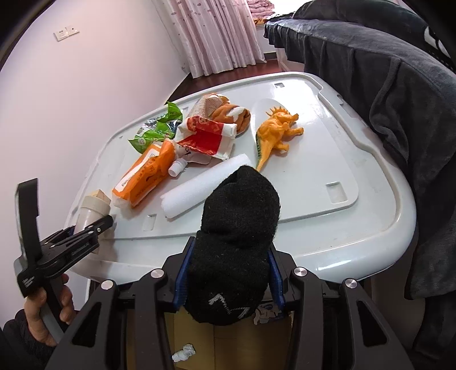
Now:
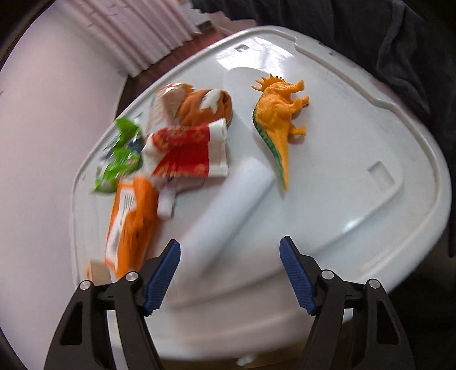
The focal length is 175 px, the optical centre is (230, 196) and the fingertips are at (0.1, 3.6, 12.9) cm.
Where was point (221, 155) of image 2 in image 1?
[227, 149]
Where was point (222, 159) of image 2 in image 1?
[227, 151]
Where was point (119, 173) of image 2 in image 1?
[154, 138]
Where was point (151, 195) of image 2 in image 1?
[171, 155]
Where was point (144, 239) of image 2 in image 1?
[150, 185]
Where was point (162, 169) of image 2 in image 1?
[185, 142]
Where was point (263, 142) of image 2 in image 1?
[256, 147]
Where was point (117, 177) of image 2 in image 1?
[152, 140]
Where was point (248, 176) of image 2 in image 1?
[235, 162]
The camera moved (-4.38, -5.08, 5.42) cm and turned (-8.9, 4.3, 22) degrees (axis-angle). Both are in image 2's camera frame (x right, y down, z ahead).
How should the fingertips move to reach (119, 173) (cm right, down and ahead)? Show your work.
Match in image 1: (154, 138)
Lens distortion: significant, but it mostly cancels in the depth
Without the rotation = (154, 138) rotated by (8.9, -4.3, -22) degrees = (110, 143)
Shift in y = 143 − 173 = -30 px
Pixels from centre = 143 − 196 = -53 px
Depth = (focal length × move down − pixels from centre × move ahead) ÷ shift = (175 × (-5.08) − (-53) × 5.42) ÷ (-30) = (-889 − (-287.26)) ÷ (-30) = -601.74 ÷ (-30) = 20.1 cm
Right of the camera ≈ -15.0 cm
Down from the camera ≈ -3.2 cm
Offset = (right, down, depth) − fingertips = (-15.0, -3.2, 20.1) − (0.1, 3.6, 12.9) = (-15.1, -6.8, 7.2) cm
Is that point where the fingertips would close? no
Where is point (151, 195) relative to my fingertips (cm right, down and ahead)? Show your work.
Match in image 1: (171, 155)
Lens distortion: small
Without the rotation = (171, 155) rotated by (8.9, -4.3, -22) degrees = (136, 154)
Shift in y = 154 − 195 = -41 px
Pixels from centre = 154 − 196 = -42 px
Depth = (focal length × move down − pixels from centre × move ahead) ÷ shift = (175 × (-5.08) − (-42) × 5.42) ÷ (-41) = (-889 − (-227.64)) ÷ (-41) = -661.36 ÷ (-41) = 16.1 cm
Right of the camera ≈ -7.7 cm
Down from the camera ≈ -0.1 cm
Offset = (right, down, depth) − fingertips = (-7.7, -0.1, 16.1) − (0.1, 3.6, 12.9) = (-7.8, -3.7, 3.2) cm
Is that point where the fingertips would close? no
